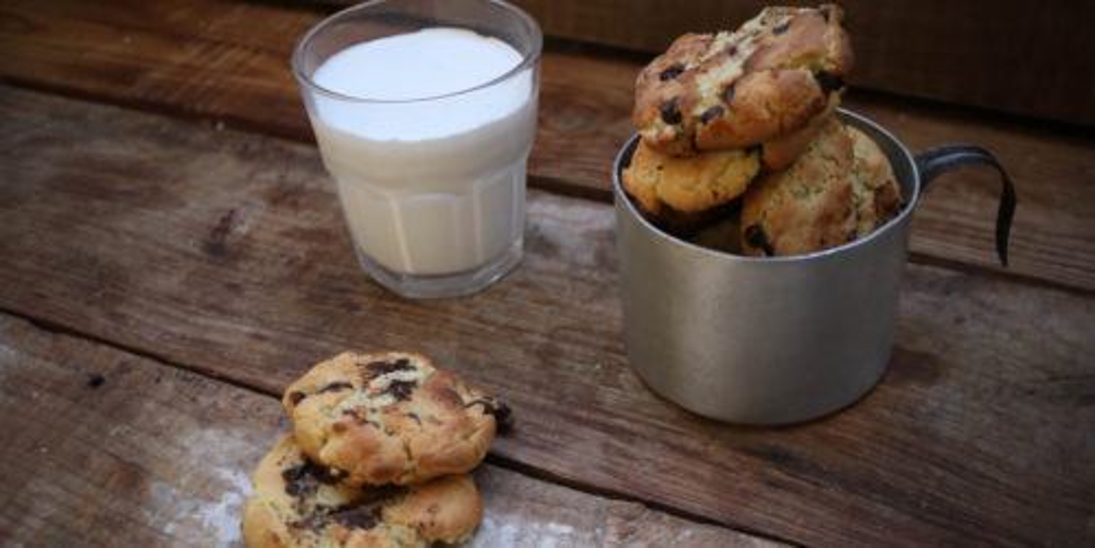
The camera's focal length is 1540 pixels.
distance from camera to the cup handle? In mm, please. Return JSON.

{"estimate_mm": 465}

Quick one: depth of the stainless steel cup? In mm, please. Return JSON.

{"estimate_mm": 453}

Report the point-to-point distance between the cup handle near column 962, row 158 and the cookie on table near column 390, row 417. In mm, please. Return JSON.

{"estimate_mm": 188}

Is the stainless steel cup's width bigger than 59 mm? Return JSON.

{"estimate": true}

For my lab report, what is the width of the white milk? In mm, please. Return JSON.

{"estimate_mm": 73}

